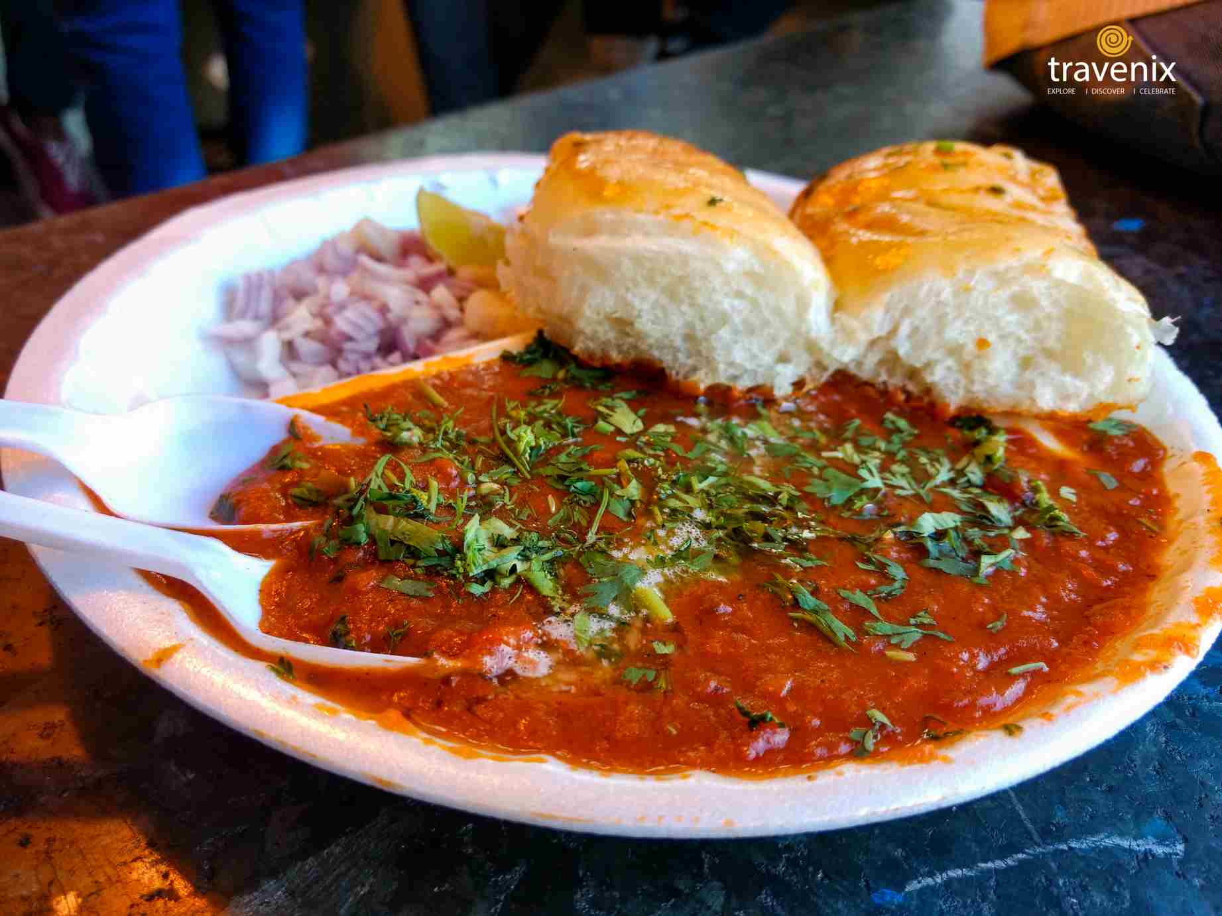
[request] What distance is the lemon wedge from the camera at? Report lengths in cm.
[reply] 27.4
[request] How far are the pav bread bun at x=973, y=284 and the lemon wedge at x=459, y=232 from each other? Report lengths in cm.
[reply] 11.8
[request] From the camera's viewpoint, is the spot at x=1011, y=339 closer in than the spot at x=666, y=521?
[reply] no
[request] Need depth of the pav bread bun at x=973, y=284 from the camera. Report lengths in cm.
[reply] 22.2
